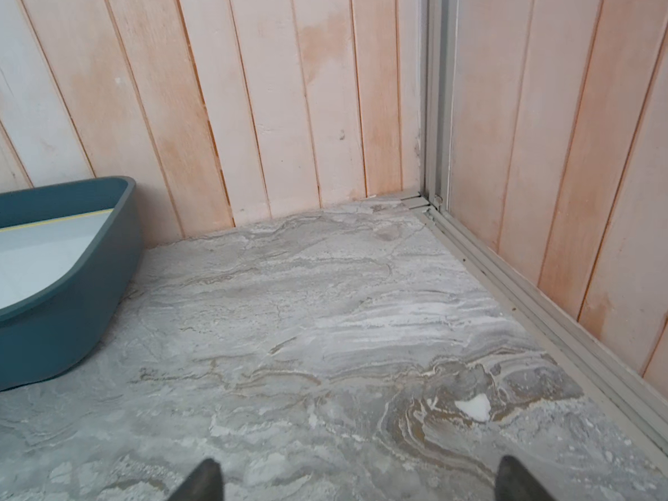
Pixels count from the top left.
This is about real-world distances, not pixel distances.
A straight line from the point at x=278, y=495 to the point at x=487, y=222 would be 35.6 cm long.
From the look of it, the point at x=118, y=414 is 27.1 cm from the camera.
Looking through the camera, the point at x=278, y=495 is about 20.9 cm away.
